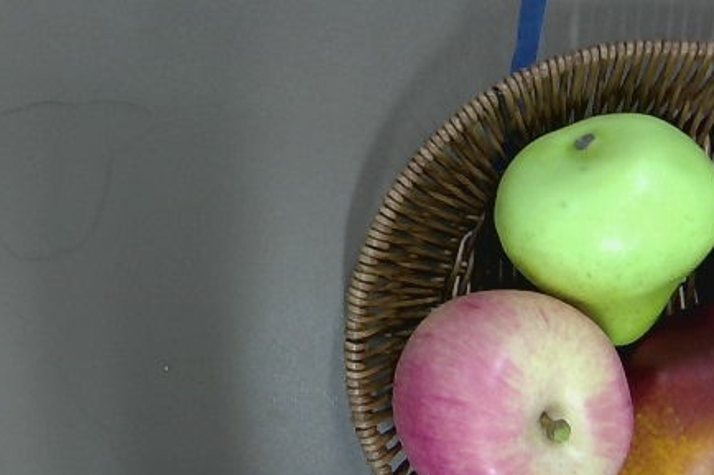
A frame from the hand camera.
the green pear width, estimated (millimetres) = 70
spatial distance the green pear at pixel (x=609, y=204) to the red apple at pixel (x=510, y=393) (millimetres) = 72
